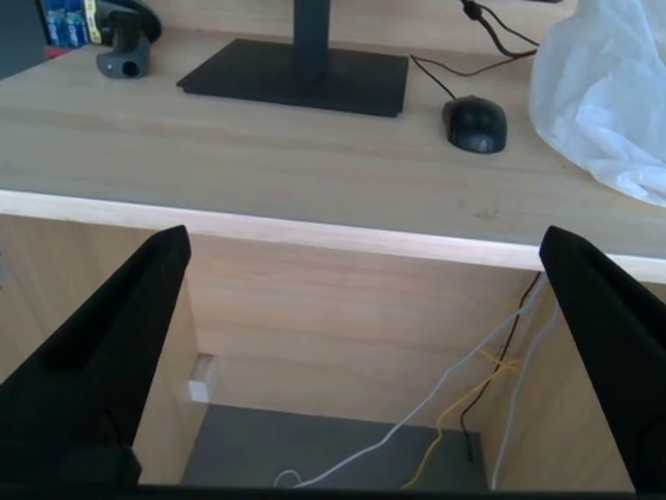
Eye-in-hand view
Comparing point (518,225) with the bag at (643,96), the nearer to the camera is point (518,225).
The depth of point (286,321) is 97.8cm.
A straight line from the bag at (643,96) to point (386,202) would be 21.8cm long.
Relative to the camera, point (122,300) sits at a depth of 9.7cm.
The distance separating point (518,225) and point (440,424) is roughly 93.4cm.
From the viewpoint of this photo, point (441,88) is 50.7cm away.
